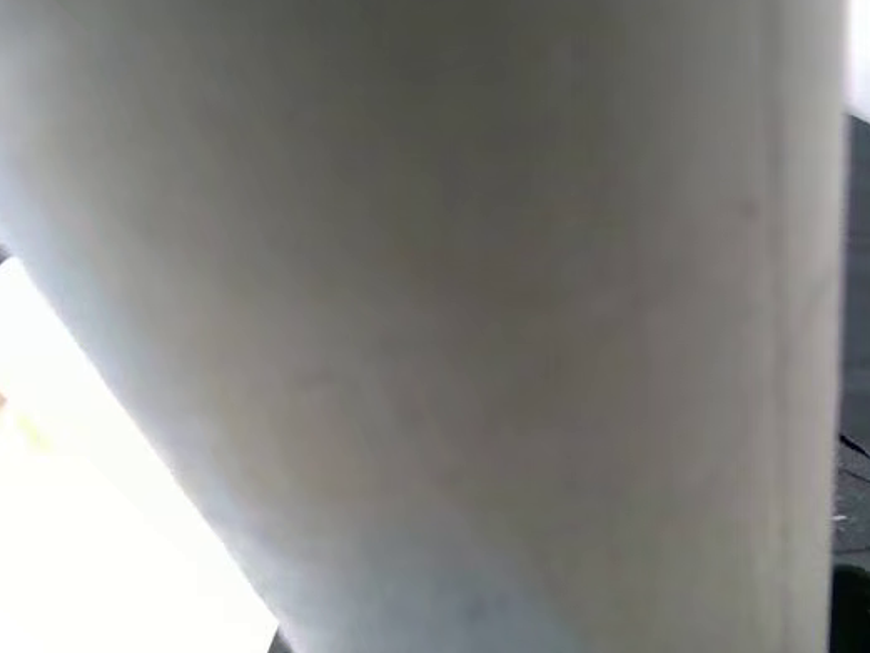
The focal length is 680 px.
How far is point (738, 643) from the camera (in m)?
0.060
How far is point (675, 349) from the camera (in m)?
0.048
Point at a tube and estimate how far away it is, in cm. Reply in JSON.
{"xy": [450, 313], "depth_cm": 4.6}
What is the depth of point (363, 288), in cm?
4.5
